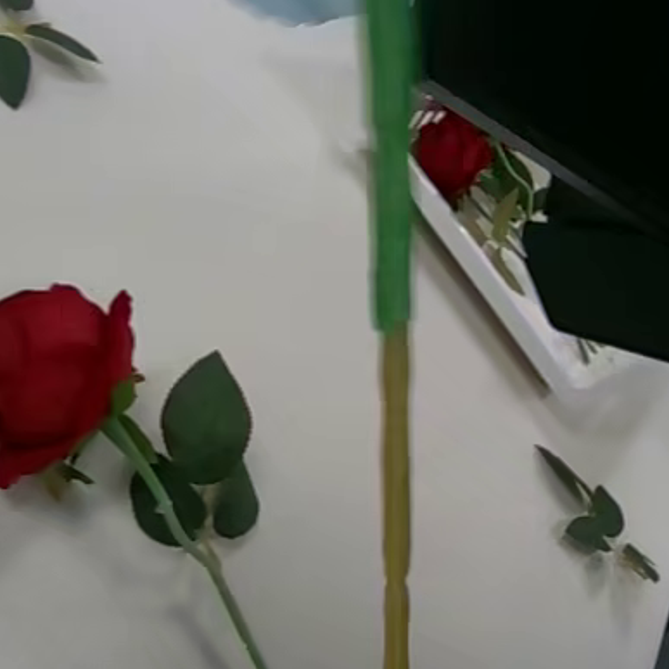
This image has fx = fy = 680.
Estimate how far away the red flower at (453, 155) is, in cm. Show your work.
Actual span ≈ 7.1 cm
Opposite edges: (425, 126), (476, 178)
Span in the image = √((476 − 425)² + (178 − 126)²) = 73 px
Depth = focal length × actual span / span in the image = 680 × 7.1 / 73 = 66.1 cm
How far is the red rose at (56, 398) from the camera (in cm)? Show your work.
Actual span ≈ 7.3 cm
Opposite edges: (56, 286), (56, 460)
Span in the image = 460 − 286 = 174 px
Depth = focal length × actual span / span in the image = 680 × 7.3 / 174 = 28.5 cm
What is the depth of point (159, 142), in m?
0.480
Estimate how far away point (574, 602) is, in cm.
52.0
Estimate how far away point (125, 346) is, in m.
0.286
